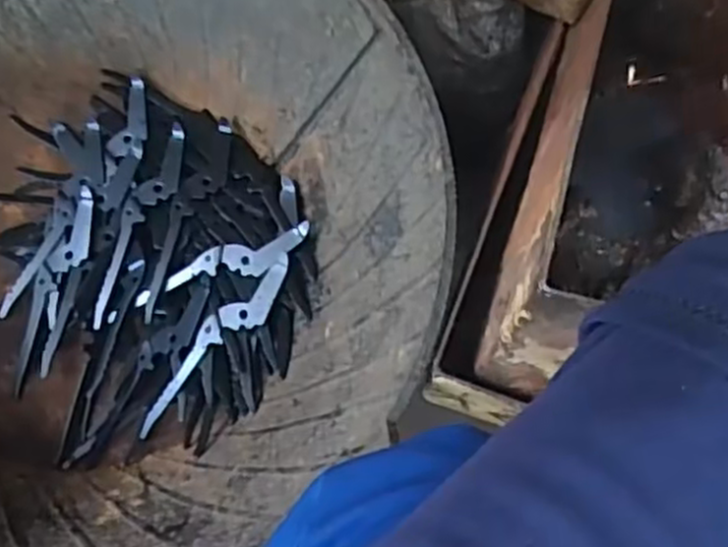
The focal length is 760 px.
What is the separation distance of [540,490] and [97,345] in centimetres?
41.6

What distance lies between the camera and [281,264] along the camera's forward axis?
0.51 meters

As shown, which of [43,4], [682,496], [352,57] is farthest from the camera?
[43,4]

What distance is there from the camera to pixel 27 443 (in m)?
0.53

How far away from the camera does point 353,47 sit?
17.76 inches

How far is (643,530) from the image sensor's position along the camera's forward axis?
16.3cm

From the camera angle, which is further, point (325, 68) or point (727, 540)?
point (325, 68)

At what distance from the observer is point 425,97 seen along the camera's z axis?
1.394ft

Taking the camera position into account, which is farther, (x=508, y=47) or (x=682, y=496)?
(x=508, y=47)

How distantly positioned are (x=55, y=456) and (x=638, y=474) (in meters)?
0.46

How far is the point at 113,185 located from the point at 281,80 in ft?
0.48

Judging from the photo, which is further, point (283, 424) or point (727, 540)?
point (283, 424)

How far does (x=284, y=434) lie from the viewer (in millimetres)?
454

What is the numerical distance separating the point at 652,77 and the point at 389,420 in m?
0.30

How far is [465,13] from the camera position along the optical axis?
1.686ft

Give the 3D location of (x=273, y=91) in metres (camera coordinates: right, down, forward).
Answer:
(-0.061, -0.124, 0.518)

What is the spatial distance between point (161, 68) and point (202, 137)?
0.208ft

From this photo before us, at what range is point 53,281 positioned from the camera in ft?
1.75

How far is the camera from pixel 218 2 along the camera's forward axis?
19.27 inches

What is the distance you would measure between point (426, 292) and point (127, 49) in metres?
0.30

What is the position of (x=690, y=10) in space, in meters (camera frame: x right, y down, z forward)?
(0.201, -0.162, 0.471)

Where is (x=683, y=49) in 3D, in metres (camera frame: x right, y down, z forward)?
(0.207, -0.145, 0.496)

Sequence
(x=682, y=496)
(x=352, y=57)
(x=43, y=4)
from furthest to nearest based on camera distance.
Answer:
(x=43, y=4) → (x=352, y=57) → (x=682, y=496)
